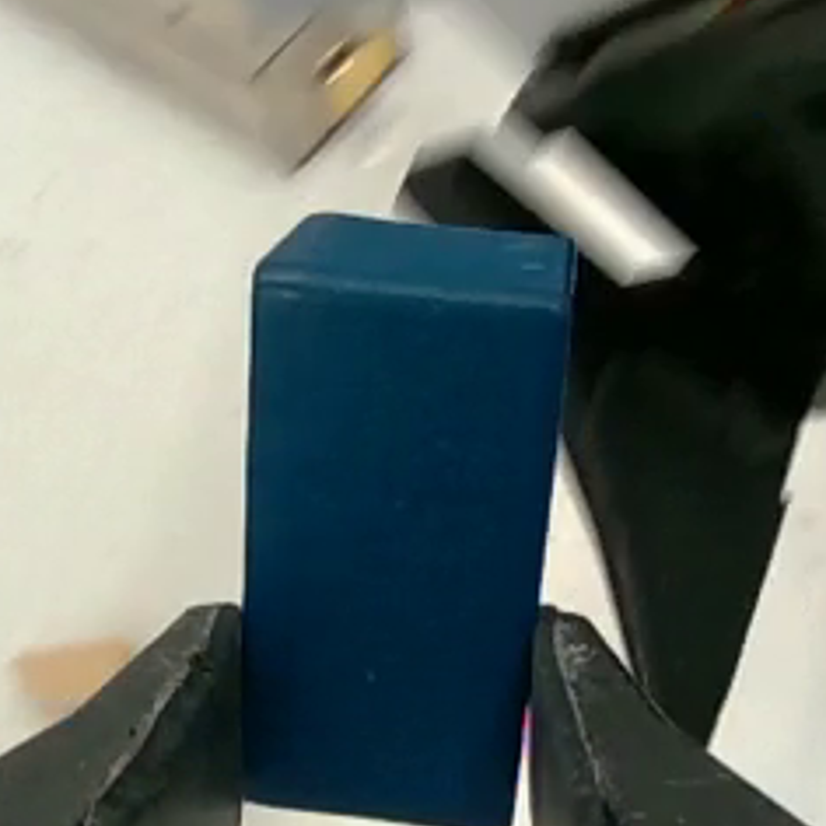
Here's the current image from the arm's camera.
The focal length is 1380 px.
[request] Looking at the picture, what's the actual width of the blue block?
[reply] About 29mm, judging by the image.
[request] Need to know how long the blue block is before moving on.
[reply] close to 60mm
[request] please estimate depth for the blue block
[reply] 130mm or so.
